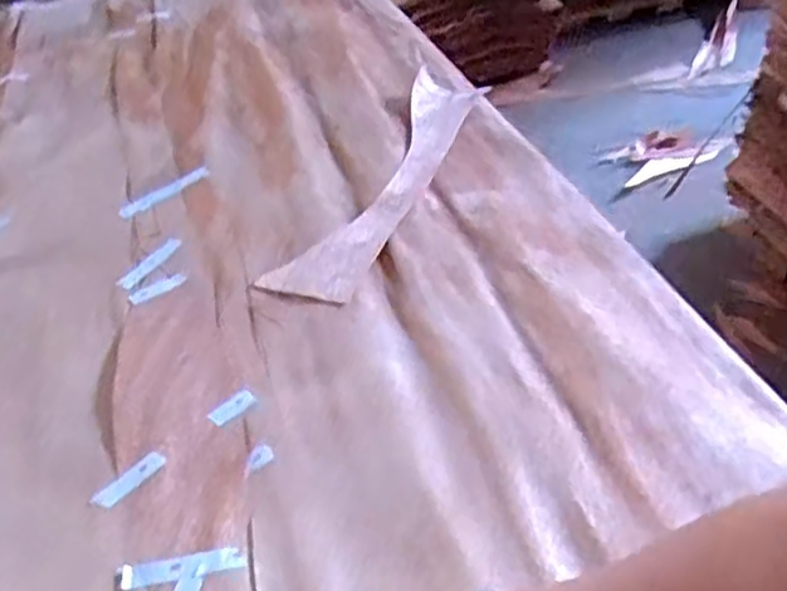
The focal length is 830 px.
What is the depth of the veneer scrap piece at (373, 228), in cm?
72.9
